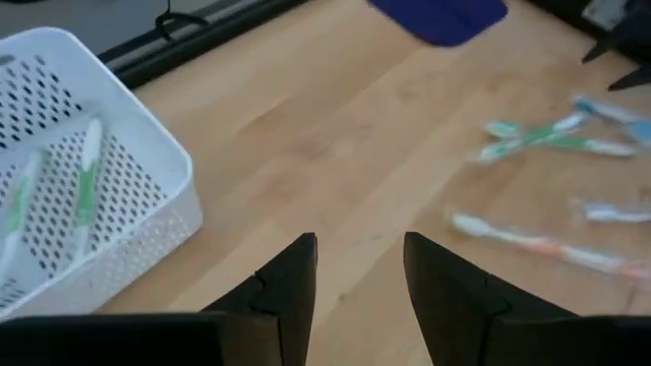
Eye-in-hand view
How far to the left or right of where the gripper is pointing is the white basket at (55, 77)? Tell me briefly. Roughly 0.245 meters left.
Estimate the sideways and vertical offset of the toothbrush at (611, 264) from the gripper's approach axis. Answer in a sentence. You'd move 0.260 meters right and 0.121 meters down.
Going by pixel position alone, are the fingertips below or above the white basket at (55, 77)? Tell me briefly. The fingertips appear below the white basket at (55, 77) in the picture.
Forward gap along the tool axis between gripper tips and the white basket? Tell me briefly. 0.197 meters along the approach axis.
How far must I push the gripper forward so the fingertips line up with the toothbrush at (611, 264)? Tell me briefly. Approx. 0.171 meters.
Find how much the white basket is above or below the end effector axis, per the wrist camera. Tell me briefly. Just 0.048 meters up.
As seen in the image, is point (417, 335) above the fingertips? No.
